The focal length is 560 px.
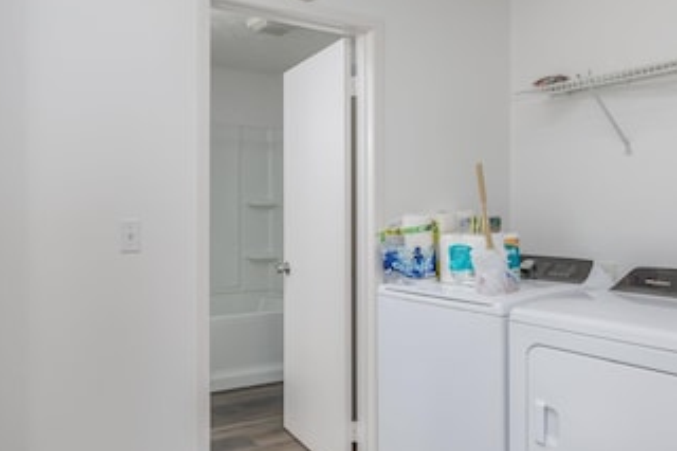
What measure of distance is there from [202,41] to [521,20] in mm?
1710

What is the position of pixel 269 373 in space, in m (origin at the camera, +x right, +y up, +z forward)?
(-0.52, -1.07, 4.05)

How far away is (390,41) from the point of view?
2499mm

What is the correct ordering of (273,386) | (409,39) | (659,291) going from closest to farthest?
(659,291) < (409,39) < (273,386)

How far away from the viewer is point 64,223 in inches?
68.7

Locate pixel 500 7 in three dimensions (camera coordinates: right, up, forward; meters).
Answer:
(0.79, 1.09, 2.92)

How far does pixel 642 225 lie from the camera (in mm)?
2449

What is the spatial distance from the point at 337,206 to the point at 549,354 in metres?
1.11

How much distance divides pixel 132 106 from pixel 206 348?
35.3 inches

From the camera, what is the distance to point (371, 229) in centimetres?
246

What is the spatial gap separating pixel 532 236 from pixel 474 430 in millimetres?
1179

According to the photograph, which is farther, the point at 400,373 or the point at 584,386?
the point at 400,373

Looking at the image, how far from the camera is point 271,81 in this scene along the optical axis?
15.6ft

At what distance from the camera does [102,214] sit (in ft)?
5.96

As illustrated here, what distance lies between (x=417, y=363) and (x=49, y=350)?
1332 millimetres

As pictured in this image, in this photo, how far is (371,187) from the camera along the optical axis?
8.05 feet

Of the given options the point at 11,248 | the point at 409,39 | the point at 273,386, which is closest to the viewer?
the point at 11,248

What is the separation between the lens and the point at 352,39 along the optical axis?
251 cm

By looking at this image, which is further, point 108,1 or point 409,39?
point 409,39

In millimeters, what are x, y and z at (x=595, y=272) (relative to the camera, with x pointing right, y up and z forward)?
(1024, -187, 2413)

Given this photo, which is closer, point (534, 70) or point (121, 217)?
point (121, 217)

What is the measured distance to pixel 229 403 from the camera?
3545 millimetres

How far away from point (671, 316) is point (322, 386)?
153 centimetres
